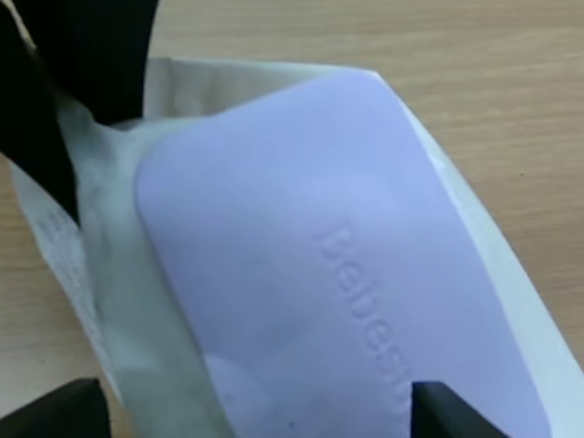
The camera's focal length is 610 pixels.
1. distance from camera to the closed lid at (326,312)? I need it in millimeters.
129
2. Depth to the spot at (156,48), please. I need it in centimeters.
22.6
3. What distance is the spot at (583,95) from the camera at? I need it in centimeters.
25.5
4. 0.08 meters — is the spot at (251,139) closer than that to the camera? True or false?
False.
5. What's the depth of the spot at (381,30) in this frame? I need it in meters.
0.245
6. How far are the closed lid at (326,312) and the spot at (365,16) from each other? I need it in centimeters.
15.5
